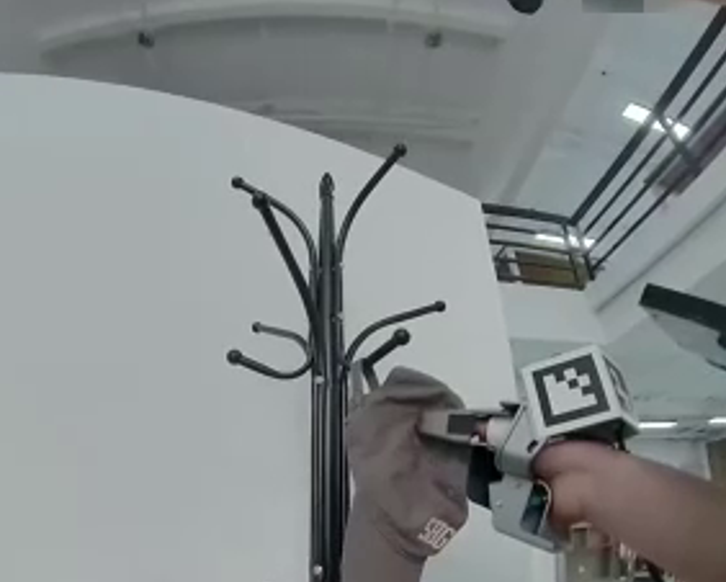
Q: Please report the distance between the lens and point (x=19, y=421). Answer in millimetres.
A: 653
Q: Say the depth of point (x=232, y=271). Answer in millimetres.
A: 935
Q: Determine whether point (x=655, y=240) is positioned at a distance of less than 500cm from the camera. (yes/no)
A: Yes
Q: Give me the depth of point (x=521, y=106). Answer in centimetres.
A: 443.4
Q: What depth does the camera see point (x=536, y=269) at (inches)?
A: 130.0
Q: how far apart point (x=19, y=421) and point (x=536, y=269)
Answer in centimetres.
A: 351.9
